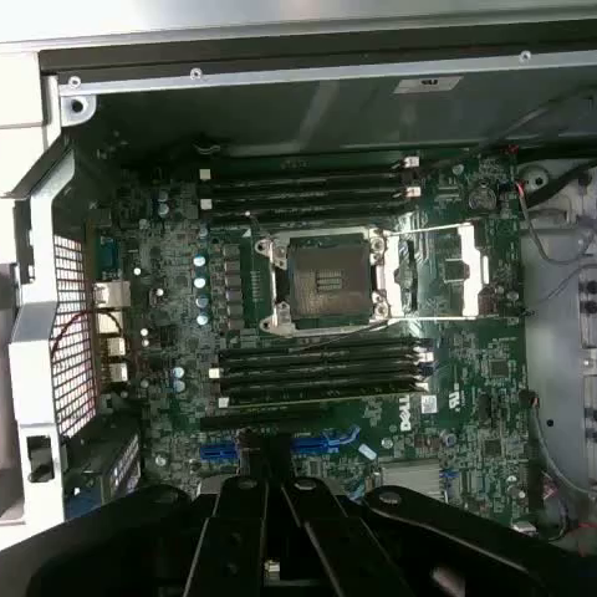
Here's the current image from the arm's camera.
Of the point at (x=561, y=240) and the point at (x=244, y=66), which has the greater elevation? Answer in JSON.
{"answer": "point at (x=244, y=66)"}
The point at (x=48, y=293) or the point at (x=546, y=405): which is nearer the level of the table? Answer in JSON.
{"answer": "point at (x=546, y=405)"}
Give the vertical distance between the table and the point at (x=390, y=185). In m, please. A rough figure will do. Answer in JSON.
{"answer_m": 0.02}
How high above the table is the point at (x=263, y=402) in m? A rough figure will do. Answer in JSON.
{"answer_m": 0.02}
